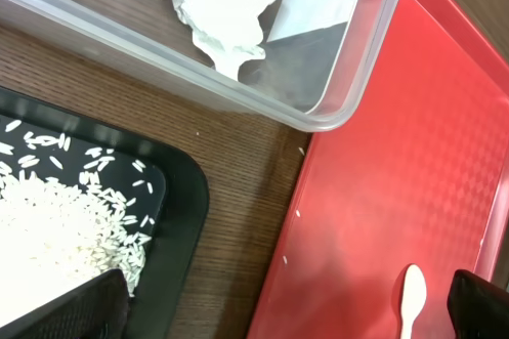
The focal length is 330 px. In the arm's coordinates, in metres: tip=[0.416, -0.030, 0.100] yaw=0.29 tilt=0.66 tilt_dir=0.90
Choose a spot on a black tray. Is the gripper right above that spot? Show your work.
Black tray: pixel (175, 231)
Spot straight below the gripper: (208, 229)
Gap right in the picture ≈ -0.008 m
Gap up in the picture ≈ -0.006 m
Picture right, in the arm's axes = (cos(yaw), sin(yaw)) = (cos(0.29), sin(0.29)) = (0.958, 0.286)
Picture up, in the arm's axes = (-sin(yaw), cos(yaw)) = (-0.286, 0.958)
Move = gap right · picture right + gap up · picture up = -0.008 · (0.958, 0.286) + (-0.006) · (-0.286, 0.958) = (-0.006, -0.008) m
New position = tip + move = (0.416, -0.030) + (-0.006, -0.008) = (0.410, -0.038) m
Distance to move = √((-0.006)² + (-0.008)²) = 0.010 m
Lined up (within 0.02 m)? 0.010 < 0.02, so yes
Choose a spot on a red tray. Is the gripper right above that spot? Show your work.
Red tray: pixel (406, 189)
Spot straight below the gripper: (208, 229)
Gap right in the picture ≈ 0.195 m
Gap up in the picture ≈ -0.002 m
Picture right, in the arm's axes = (cos(yaw), sin(yaw)) = (cos(0.29), sin(0.29)) = (0.958, 0.286)
Picture up, in the arm's axes = (-sin(yaw), cos(yaw)) = (-0.286, 0.958)
Move = gap right · picture right + gap up · picture up = 0.195 · (0.958, 0.286) + (-0.002) · (-0.286, 0.958) = (0.187, 0.054) m
New position = tip + move = (0.416, -0.030) + (0.187, 0.054) = (0.603, 0.024) m
Distance to move = √(0.187² + 0.054²) = 0.195 m
Lined up (within 0.02 m)? 0.195 ≥ 0.02, so no
